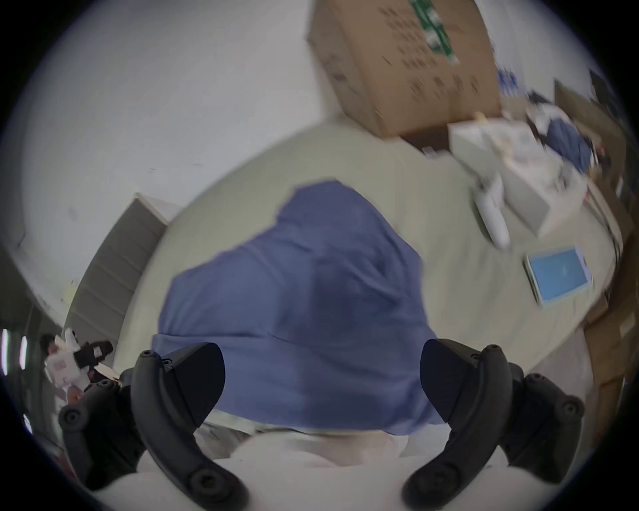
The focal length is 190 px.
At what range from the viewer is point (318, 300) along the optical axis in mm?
254

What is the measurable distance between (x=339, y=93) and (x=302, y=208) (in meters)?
0.733

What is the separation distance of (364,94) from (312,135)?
38.8 cm

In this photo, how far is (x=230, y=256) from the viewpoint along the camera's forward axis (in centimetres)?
41.8

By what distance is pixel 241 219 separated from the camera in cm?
53.0

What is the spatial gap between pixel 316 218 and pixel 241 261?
7.20 inches

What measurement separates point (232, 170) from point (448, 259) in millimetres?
1210

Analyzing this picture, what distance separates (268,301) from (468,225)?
0.333 metres

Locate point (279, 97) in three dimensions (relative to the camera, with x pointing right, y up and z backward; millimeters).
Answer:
(-212, 849, -769)

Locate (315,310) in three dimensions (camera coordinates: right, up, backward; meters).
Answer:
(-0.005, -0.074, -0.249)

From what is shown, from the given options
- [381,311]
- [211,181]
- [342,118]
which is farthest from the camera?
[211,181]

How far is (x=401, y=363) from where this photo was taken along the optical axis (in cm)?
16.1

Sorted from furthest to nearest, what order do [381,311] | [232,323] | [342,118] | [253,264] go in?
[342,118], [253,264], [232,323], [381,311]

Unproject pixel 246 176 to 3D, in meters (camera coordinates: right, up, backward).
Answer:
(-0.336, 0.363, -0.782)

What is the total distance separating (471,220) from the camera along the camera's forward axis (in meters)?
0.238

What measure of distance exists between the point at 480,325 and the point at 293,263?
0.961ft

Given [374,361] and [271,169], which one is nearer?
[374,361]

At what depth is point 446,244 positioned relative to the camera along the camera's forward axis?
0.239 m

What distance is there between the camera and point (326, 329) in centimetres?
23.5

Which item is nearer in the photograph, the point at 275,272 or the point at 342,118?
the point at 275,272

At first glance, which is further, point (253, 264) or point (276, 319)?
point (253, 264)

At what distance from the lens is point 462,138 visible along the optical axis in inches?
10.57

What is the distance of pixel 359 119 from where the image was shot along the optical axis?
0.619m
